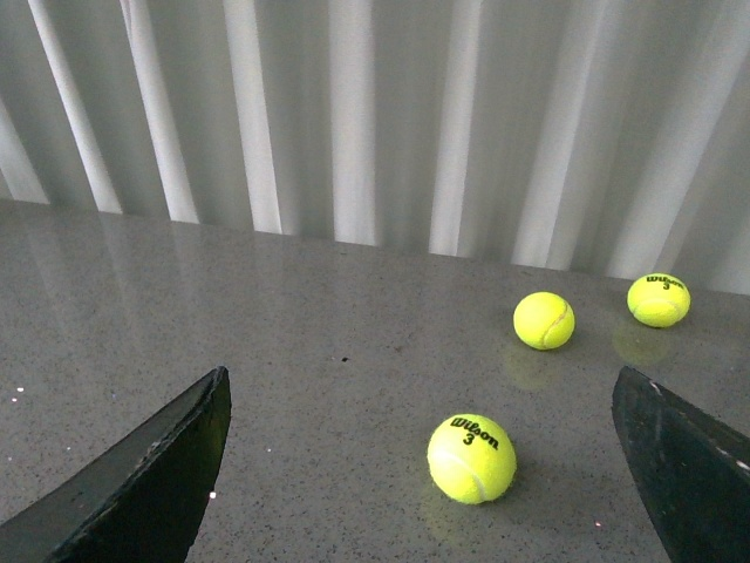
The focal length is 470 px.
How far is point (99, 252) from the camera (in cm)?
71.8
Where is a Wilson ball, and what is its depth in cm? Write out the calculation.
Pixel: (470, 450)
Opposite edges: (471, 414), (471, 503)
Span in the image = 503 - 414 = 89 px
Actual span: about 6.7 cm
Distance from the camera = focal length * actual span / span in the image = 470 * 6.7 / 89 = 35.4 cm
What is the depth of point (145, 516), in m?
0.069
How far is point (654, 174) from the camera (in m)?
0.623
